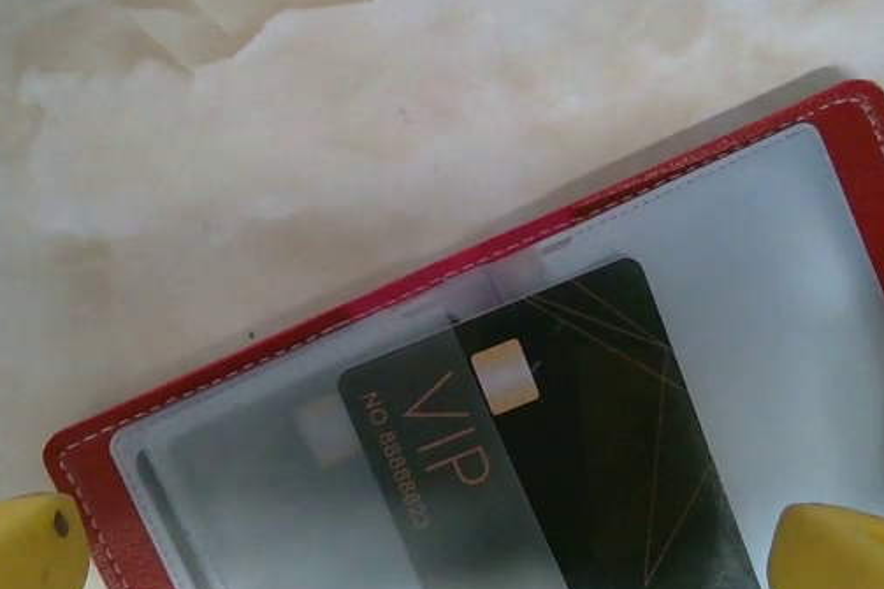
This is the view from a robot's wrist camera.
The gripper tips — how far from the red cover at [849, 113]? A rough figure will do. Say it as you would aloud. ten centimetres
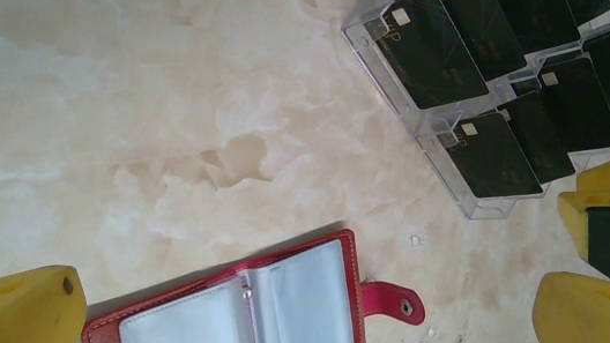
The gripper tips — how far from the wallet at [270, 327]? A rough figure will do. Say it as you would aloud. seventeen centimetres
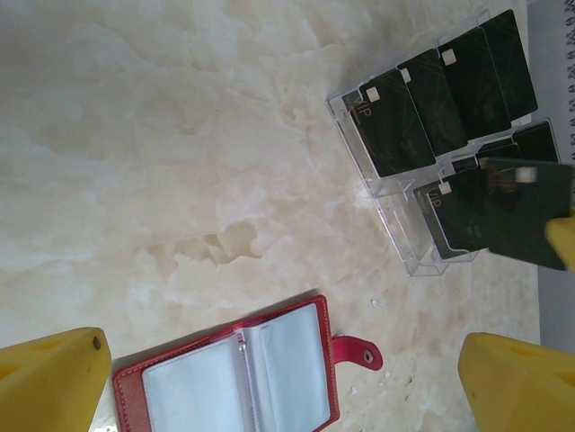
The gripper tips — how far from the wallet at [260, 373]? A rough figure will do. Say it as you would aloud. seventeen centimetres
